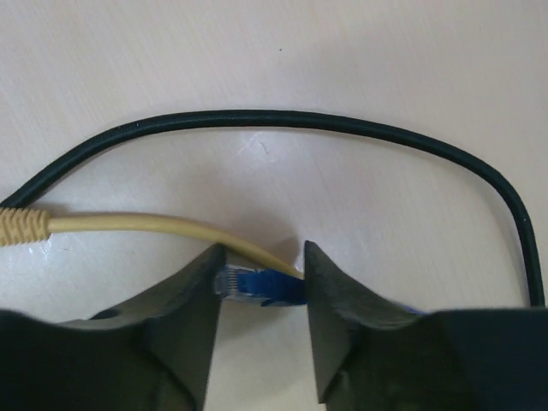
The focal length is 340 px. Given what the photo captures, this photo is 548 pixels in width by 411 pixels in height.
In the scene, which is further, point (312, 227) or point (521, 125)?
point (521, 125)

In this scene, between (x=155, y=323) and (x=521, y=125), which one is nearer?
(x=155, y=323)

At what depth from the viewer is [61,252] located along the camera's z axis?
140 mm

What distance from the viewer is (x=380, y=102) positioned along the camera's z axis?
0.165 metres

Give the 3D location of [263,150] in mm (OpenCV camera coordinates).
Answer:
(-6, -26, 155)

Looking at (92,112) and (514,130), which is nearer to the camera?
(92,112)

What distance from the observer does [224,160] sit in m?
0.151

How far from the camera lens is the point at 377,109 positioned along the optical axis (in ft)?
0.542

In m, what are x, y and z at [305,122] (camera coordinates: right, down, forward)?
(0.013, -0.038, 0.150)

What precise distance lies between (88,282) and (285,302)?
3.41 inches

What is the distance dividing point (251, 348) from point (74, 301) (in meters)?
0.081

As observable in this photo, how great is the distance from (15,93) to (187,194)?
7.7 centimetres

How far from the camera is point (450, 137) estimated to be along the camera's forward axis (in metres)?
0.176

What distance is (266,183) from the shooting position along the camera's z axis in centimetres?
15.7

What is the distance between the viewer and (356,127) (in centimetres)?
15.3

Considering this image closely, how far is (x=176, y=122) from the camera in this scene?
0.455 ft

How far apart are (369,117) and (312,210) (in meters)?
0.053
